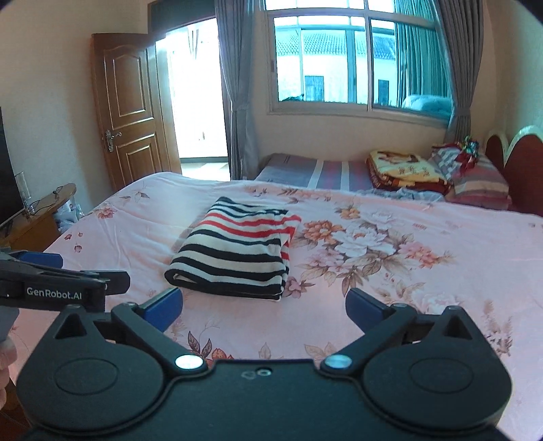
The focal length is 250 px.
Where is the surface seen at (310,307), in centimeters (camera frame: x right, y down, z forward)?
(7.0, 12.4, 39.2)

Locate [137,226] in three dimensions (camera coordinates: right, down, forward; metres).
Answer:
(-0.349, -0.012, 0.620)

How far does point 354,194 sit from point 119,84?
7.180ft

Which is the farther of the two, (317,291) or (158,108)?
(158,108)

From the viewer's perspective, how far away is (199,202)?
73.5 cm

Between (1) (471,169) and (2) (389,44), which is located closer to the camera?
(1) (471,169)

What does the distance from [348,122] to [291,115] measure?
0.48 meters

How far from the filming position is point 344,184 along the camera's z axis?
1542 millimetres

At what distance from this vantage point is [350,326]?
13.74 inches

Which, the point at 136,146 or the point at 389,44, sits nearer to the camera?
the point at 136,146

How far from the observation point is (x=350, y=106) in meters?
1.83

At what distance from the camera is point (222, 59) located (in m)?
1.71

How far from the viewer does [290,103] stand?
1.96 meters

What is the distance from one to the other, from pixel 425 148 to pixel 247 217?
193.6 centimetres

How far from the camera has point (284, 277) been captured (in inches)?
16.71

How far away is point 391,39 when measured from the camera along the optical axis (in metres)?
2.27

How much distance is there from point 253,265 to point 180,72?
3827 millimetres

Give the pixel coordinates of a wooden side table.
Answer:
[44, 210]
